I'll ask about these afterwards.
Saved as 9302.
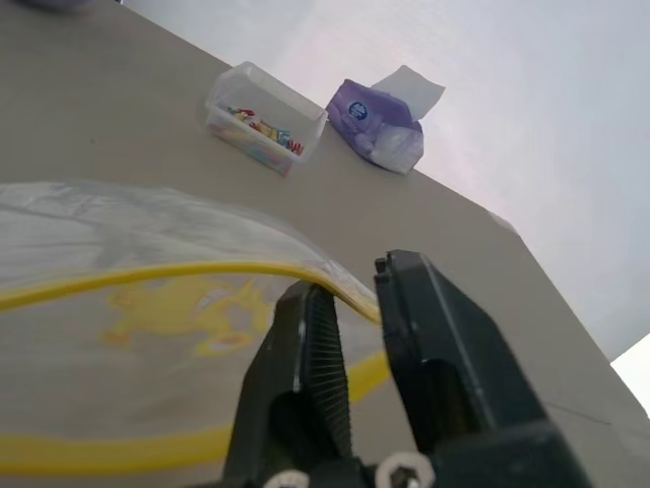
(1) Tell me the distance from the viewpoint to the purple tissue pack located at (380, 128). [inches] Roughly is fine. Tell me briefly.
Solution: 21 inches or so.
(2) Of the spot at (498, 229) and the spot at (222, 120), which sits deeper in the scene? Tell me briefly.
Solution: The farther one is the spot at (498, 229).
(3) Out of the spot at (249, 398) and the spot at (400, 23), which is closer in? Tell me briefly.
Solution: That would be the spot at (249, 398).
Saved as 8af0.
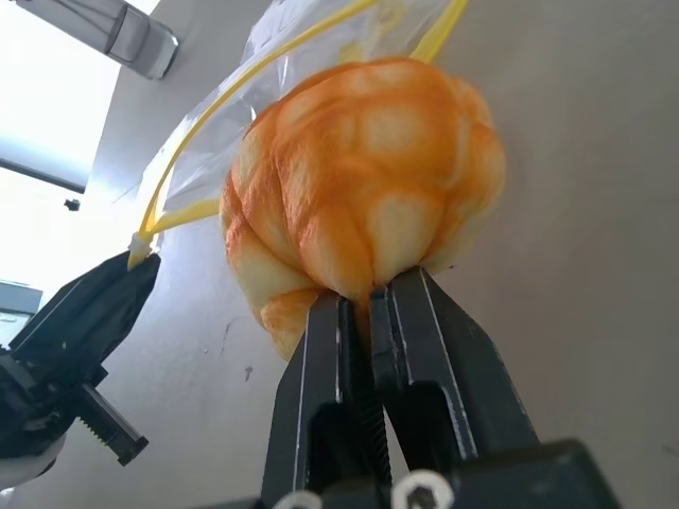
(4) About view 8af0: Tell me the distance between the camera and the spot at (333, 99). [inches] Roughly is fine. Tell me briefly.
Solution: Estimated at 3 inches.
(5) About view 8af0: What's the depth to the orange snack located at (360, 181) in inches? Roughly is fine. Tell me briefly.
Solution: It's about 3 inches away.
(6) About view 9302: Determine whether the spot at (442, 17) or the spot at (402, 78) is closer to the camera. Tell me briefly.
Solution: The spot at (402, 78).
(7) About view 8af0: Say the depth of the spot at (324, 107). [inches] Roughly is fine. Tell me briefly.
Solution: That's 3 inches.
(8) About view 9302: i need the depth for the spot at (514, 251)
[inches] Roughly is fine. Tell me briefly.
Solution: Roughly 24 inches from the viewpoint.
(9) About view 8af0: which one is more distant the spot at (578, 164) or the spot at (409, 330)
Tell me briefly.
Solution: The spot at (578, 164) is more distant.
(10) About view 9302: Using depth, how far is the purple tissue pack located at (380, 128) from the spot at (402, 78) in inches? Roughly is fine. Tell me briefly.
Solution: Best guess: 4 inches.
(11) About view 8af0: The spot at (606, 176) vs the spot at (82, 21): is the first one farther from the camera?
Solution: no
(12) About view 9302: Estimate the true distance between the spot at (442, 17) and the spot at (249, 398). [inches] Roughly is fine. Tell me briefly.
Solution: Just about 30 inches.
